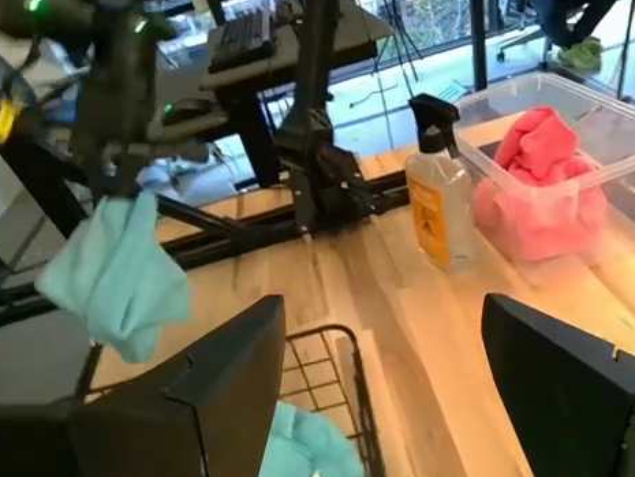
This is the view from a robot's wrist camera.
> whats closer to the camera the point at (264, 358) or the point at (21, 457)
the point at (21, 457)
> Say how much deeper the point at (400, 179) sits than the point at (454, 361). (Unit: metres)
0.272 m
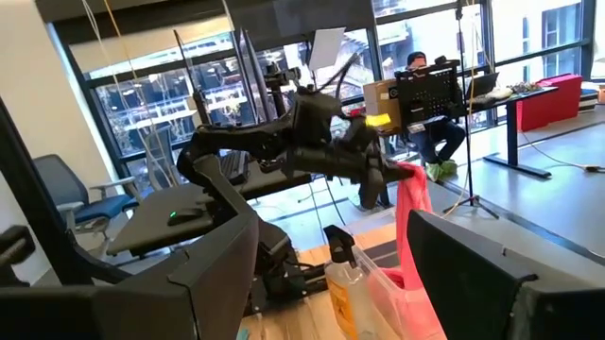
> whats closer to the camera the point at (506, 243) or the point at (6, 60)
the point at (506, 243)
> Say how much deeper the point at (278, 190) sits than the point at (327, 99). (Unit: metres)
0.654 m
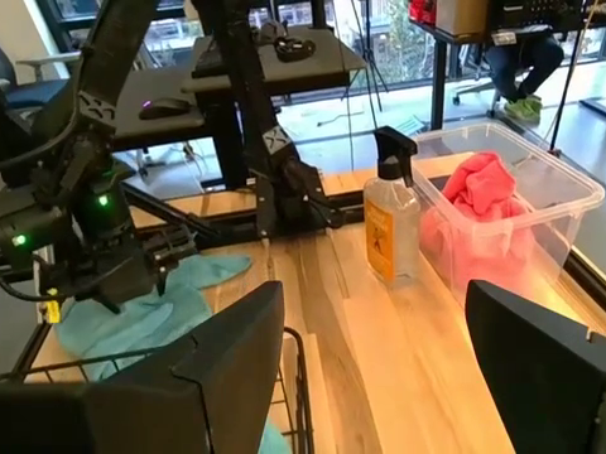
> whats closer to the camera the point at (227, 231) or the point at (197, 349)
the point at (197, 349)
> Say how much deeper the point at (480, 256) sits than the point at (522, 324). (Unit: metres)
0.415 m
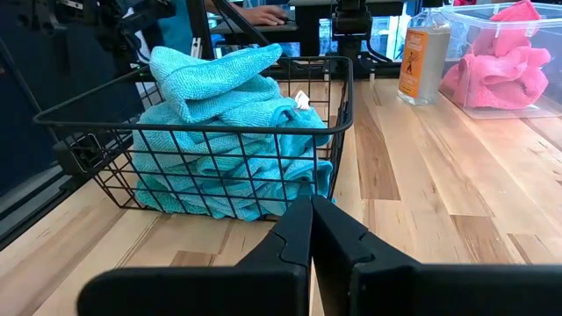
> whats closer to the camera the point at (445, 246) or the point at (287, 94)
the point at (445, 246)
> Say how much deeper the point at (475, 73) sits than the point at (235, 301). (Unit: metres)
0.428 m
